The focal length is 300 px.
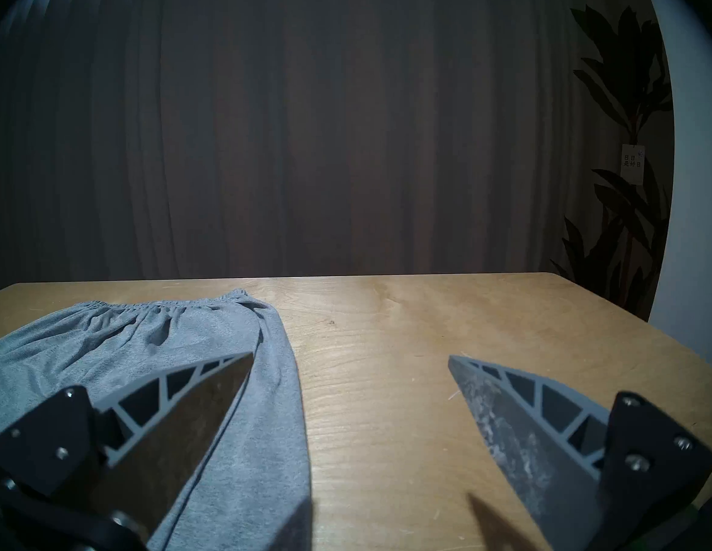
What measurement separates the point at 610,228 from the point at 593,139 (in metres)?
0.425

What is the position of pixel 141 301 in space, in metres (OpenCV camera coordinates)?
(-0.336, 0.042, 0.426)

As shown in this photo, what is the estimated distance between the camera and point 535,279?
49.5 centimetres

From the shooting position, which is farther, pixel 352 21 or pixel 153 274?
pixel 153 274

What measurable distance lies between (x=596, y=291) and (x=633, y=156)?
469 mm

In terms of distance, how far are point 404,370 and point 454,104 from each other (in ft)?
3.421

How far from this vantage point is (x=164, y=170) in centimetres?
104.5

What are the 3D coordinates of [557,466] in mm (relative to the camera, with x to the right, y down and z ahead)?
(44, 42, 55)

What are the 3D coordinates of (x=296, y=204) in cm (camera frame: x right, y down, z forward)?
(-22.6, -27.3, 111.4)

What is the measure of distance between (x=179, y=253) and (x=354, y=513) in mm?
1243

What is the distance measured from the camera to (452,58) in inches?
36.92

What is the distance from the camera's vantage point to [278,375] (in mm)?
241

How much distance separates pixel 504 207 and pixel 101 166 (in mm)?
1613

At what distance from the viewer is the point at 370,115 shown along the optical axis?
101.2 centimetres

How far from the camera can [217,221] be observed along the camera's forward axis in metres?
1.116

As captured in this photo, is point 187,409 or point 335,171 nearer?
point 187,409

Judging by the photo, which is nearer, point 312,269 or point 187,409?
point 187,409

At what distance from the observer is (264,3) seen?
90.1 centimetres

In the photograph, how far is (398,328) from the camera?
1.115 ft

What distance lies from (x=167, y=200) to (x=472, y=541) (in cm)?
131.2

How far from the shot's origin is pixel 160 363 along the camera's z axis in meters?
0.245
